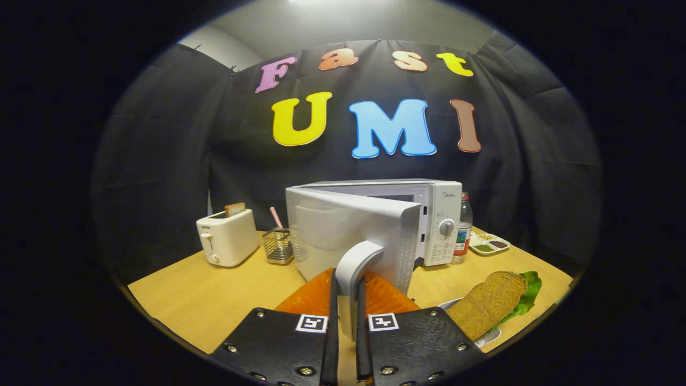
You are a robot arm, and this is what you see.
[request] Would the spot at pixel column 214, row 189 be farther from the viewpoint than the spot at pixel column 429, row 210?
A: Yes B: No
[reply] A
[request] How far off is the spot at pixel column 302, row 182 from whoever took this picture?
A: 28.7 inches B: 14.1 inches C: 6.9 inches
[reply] A
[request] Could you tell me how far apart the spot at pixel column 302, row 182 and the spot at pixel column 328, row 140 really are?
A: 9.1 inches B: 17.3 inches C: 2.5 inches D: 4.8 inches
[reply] A
